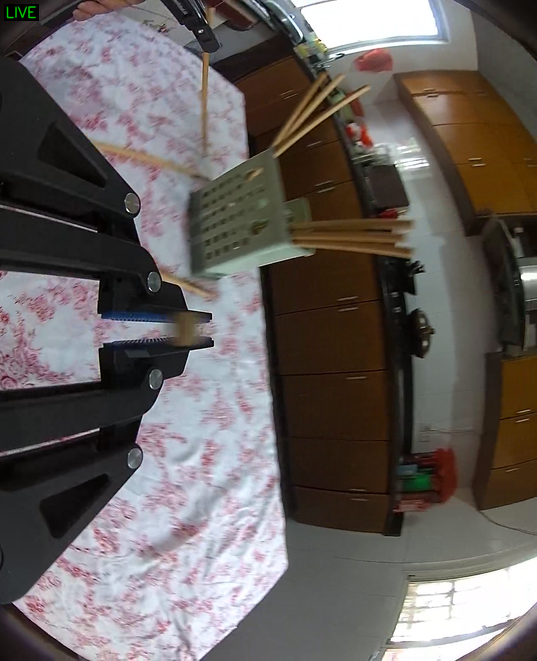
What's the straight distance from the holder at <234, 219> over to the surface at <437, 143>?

~2.02 m.

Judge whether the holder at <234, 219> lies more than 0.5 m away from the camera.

Nope.

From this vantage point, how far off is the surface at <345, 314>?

~1.33 m.

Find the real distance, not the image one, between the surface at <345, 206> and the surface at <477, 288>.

~1.12 m.

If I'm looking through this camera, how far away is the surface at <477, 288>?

~1.34 m.

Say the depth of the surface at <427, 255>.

~1.53 m.

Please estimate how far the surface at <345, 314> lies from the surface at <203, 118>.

~1.17 m.

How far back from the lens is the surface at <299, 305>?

~1.48 m.

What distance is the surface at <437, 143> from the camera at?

~1.18 m.

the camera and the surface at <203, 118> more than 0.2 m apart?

Yep.

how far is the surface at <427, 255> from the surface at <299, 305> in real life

~1.05 m.

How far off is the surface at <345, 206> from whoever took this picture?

~1.30 m.

